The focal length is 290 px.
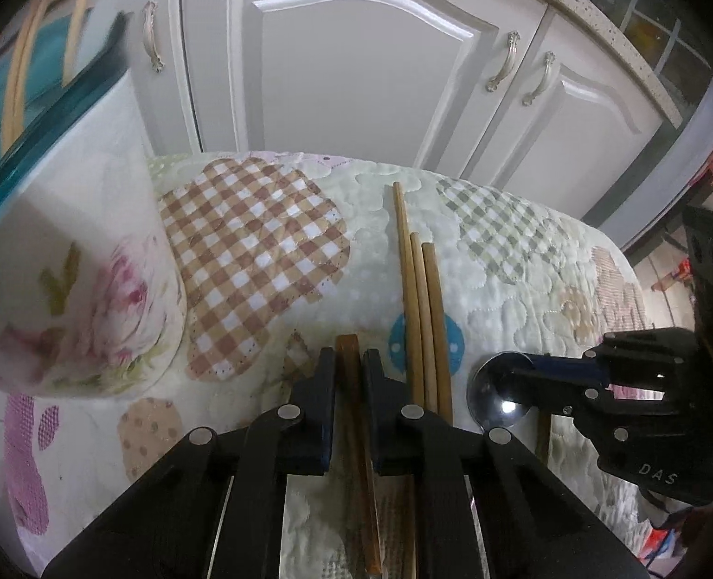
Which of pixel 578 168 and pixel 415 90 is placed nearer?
pixel 415 90

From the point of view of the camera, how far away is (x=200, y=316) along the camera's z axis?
0.12 m

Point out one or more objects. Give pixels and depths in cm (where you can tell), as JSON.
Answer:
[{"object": "wooden fork handle", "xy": [351, 382], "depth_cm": 12.1}, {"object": "quilted cloth", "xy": [513, 275], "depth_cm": 17.1}, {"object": "floral holder", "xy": [73, 275]}]

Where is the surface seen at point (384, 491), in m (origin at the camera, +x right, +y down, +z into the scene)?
(0.013, 0.088, 0.102)

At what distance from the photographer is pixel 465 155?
42.3 cm

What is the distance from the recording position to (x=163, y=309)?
9.2 cm

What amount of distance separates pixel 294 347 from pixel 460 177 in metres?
0.47

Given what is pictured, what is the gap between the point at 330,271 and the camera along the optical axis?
5.80 inches

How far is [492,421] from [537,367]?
3.5cm

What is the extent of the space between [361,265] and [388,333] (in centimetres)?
3.9

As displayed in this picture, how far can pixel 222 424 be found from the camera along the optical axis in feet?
0.34

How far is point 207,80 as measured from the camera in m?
0.26

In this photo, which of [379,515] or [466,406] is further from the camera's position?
[466,406]

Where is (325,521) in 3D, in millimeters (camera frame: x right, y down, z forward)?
(-12, 99, 92)

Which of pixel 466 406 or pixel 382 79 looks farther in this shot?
pixel 382 79

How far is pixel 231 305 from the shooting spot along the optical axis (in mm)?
129

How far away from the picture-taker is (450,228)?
0.18m

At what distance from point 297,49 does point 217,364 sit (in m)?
0.34
